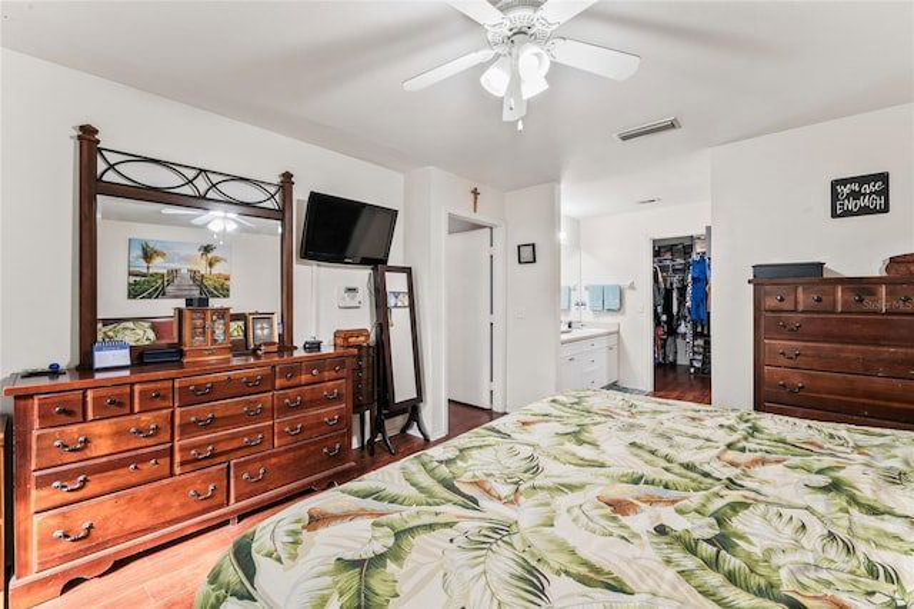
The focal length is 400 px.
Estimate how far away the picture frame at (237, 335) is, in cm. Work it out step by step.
Endpoints: (237, 312), (239, 353)
True size ≈ 27.0 cm
Size in pixels = √((239 − 237)² + (353 − 312)²) = 41 px
Distance from the camera = focal length × true size / size in pixels = 400 × 27.0 / 41 = 263.4 cm
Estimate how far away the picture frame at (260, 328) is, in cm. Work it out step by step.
Endpoints: (256, 312), (256, 348)
True size ≈ 24.1 cm
Size in pixels = 348 − 312 = 36 px
Distance from the camera = focal length × true size / size in pixels = 400 × 24.1 / 36 = 267.8 cm
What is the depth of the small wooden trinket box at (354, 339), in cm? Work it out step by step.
Endpoints: (333, 338), (370, 336)
True size ≈ 29.4 cm
Size in pixels = √((370 − 333)² + (338 − 336)²) = 37 px
Distance from the camera = focal length × true size / size in pixels = 400 × 29.4 / 37 = 317.8 cm
